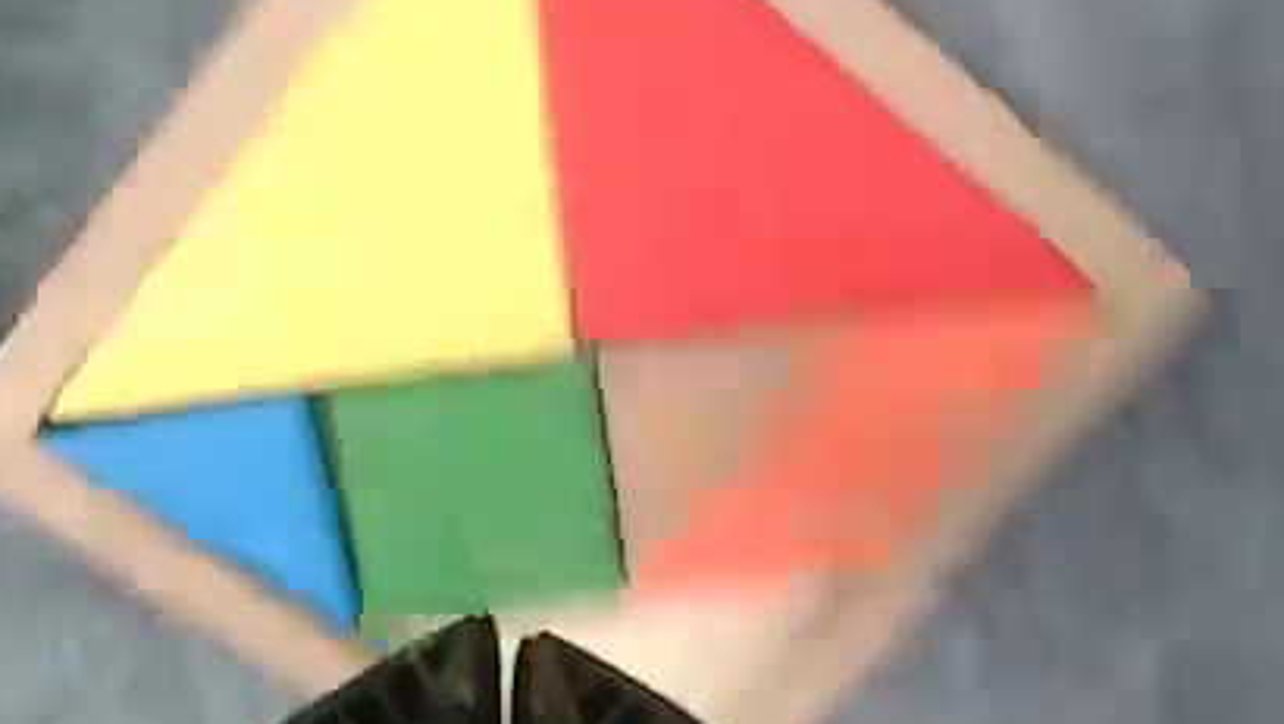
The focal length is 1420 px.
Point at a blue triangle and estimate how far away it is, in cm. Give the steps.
Position in the image: (230, 477)
Edges: (191, 541), (272, 399)
Size in pixels = √((272 − 191)² + (541 − 399)²) = 163 px
Actual size ≈ 2.4 cm
Distance = focal length × actual size ÷ size in pixels = 1420 × 2.4 ÷ 163 = 20.9 cm
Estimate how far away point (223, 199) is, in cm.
19.2
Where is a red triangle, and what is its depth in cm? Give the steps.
Position in the image: (746, 189)
Edges: (577, 310), (807, 41)
Size in pixels = √((807 − 577)² + (310 − 41)²) = 354 px
Actual size ≈ 4.8 cm
Distance = focal length × actual size ÷ size in pixels = 1420 × 4.8 ÷ 354 = 19.3 cm
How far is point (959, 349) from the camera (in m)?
0.204
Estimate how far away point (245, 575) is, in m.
0.204
